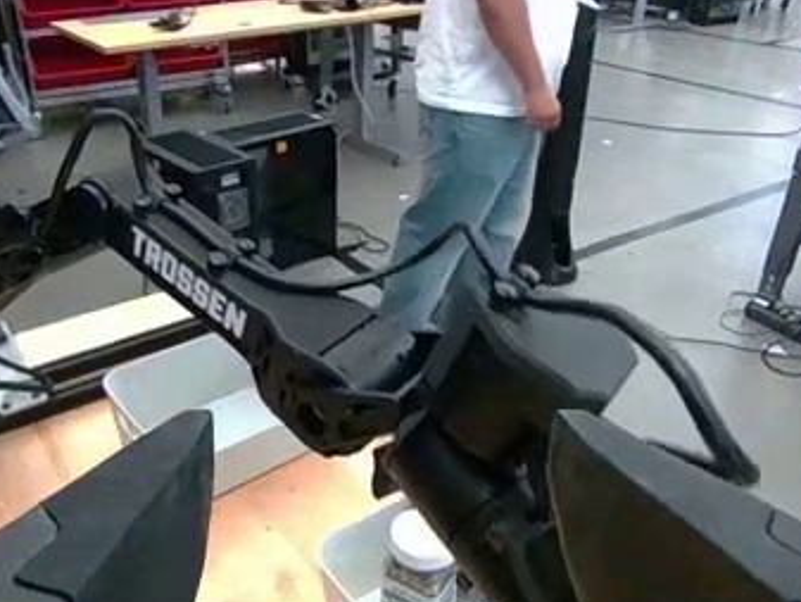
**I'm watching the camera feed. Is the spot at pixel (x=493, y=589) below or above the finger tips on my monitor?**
Below.

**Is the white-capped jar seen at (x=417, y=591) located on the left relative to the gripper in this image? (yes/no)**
No.

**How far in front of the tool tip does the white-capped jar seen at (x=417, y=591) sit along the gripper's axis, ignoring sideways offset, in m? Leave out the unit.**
0.314

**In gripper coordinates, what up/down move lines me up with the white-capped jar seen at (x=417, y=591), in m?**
down by 0.299

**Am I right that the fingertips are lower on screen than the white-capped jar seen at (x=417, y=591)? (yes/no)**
No.

